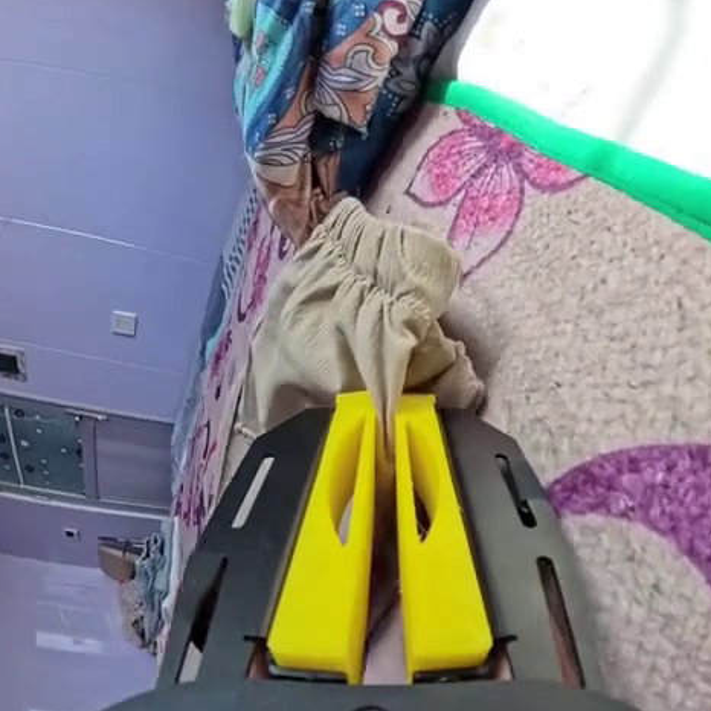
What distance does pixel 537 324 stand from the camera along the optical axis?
0.484 ft

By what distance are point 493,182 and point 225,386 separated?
2.309ft

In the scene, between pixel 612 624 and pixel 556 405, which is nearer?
pixel 612 624

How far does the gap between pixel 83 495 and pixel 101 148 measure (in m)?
2.062

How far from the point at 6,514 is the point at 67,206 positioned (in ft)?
7.349

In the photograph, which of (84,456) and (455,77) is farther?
(84,456)

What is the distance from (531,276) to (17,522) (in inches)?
134.22

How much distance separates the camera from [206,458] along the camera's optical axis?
0.867 metres

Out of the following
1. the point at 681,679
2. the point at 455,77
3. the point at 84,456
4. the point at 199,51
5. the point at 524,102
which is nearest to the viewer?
the point at 681,679

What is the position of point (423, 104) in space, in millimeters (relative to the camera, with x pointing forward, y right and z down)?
(265, 44, -172)

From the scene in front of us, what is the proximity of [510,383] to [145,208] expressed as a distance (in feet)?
5.281

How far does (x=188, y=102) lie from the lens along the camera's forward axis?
125.1 cm

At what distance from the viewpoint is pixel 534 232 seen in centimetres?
15.9

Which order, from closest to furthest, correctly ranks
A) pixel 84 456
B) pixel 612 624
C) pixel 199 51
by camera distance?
pixel 612 624, pixel 199 51, pixel 84 456

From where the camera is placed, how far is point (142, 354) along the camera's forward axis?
179.3cm

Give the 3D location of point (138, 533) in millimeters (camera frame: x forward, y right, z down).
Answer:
(2568, -1508, 1175)

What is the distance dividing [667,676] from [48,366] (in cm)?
222.7

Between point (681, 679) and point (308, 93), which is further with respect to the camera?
point (308, 93)

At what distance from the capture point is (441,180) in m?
0.230

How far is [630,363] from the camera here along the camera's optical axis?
10.6cm

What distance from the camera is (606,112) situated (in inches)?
5.08

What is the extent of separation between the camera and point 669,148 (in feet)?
0.340

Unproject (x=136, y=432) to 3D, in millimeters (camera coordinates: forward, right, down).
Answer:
(2084, -1162, 384)
